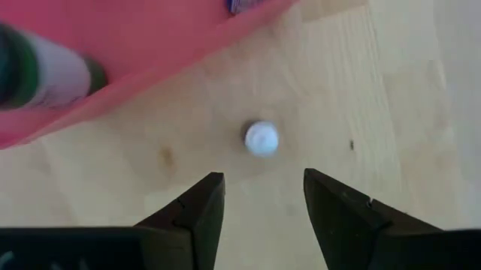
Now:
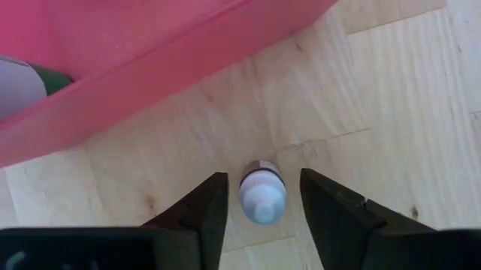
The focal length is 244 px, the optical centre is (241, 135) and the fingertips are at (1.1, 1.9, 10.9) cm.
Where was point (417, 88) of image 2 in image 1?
[350, 60]
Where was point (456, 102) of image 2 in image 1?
[374, 69]
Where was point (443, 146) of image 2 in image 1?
[367, 99]
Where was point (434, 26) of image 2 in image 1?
[360, 16]
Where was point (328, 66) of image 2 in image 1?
[292, 45]
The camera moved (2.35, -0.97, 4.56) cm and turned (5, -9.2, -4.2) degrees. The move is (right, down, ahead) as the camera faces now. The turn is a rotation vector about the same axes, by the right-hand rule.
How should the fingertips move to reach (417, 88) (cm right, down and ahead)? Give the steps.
Same point in image 1: (350, 60)
Lens distortion: small, but the point shifts too little to triangulate reliably
Estimated depth ~ 12.1 cm
Right of the camera = (x - centre x) * depth / focal length = (417 - 241) * 12.1 / 244 = 8.7 cm
Down from the camera = (y - centre y) * depth / focal length = (88 - 135) * 12.1 / 244 = -2.3 cm
Offset = (right, down, depth) - fingertips = (8.7, -2.3, 12.1) - (1.1, 1.9, 10.9) = (7.6, -4.2, 1.2) cm
Between the fingers? no
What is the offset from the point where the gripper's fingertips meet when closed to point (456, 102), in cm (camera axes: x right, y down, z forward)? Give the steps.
Same point in image 1: (374, 69)
Lens distortion: small
Corrected for the turn = (374, 69) rotated by (-5, 9.2, 4.2) degrees = (431, 98)
Parallax in x = 431 - 456 = -25 px
Pixels from centre = 431 - 241 = 190 px
Depth = (focal length * move right - pixels from centre * move ahead) / parallax = (244 * 2.35 - 190 * 4.56) / (-25) = (573.4 - 866.4) / (-25) = -293 / (-25) = 11.7 cm
Right of the camera = (x - centre x) * depth / focal length = (456 - 241) * 11.7 / 244 = 10.3 cm
Down from the camera = (y - centre y) * depth / focal length = (102 - 135) * 11.7 / 244 = -1.6 cm
Offset = (right, down, depth) - fingertips = (10.3, -1.6, 11.7) - (1.1, 1.9, 10.9) = (9.2, -3.5, 0.8) cm
Between the fingers? no
